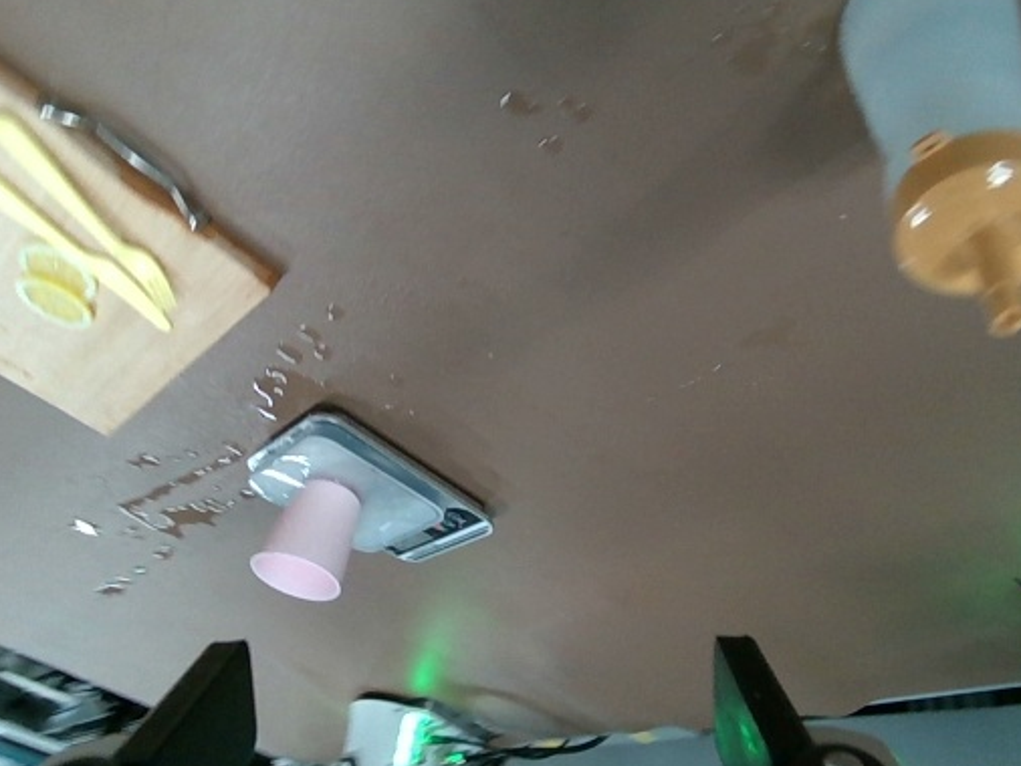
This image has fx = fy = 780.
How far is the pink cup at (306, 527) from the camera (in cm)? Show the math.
True size ≈ 9.8 cm
Edge pixels: (290, 595), (319, 480)
Size in the image = sqrt((319 - 290)^2 + (595 - 480)^2) = 119 px
Depth = focal length * true size / size in the image = 780 * 9.8 / 119 = 64.2 cm
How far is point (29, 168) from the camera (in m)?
0.50
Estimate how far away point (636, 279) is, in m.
0.50
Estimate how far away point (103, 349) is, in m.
0.64
